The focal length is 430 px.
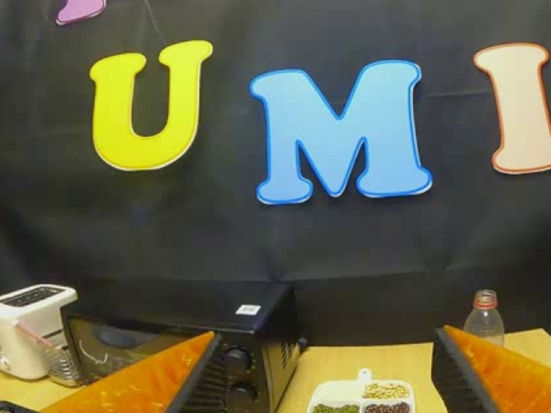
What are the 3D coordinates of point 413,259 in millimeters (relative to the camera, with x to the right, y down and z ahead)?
(254, 117, 738)

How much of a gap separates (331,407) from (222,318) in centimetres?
22.7

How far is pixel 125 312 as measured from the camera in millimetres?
596

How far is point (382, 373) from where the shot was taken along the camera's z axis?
0.665 meters

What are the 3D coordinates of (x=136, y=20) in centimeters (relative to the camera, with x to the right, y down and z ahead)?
(-34.1, -48.1, 84.6)

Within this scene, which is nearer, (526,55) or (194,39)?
(526,55)

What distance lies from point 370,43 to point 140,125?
1.690 feet

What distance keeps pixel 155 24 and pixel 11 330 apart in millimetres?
786

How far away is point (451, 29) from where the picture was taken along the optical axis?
687mm

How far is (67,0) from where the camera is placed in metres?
0.893

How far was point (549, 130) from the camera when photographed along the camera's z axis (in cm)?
65.1

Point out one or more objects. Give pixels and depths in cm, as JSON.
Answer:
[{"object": "food plate", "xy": [362, 407], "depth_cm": 54.8}, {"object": "closed electric oven", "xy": [263, 361], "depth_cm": 53.3}]

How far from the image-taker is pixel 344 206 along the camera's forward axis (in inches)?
30.06

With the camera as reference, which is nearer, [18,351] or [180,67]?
[18,351]

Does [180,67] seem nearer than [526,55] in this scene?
No

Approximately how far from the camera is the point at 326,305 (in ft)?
2.576

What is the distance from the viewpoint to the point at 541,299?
684mm

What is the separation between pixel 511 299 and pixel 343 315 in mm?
334
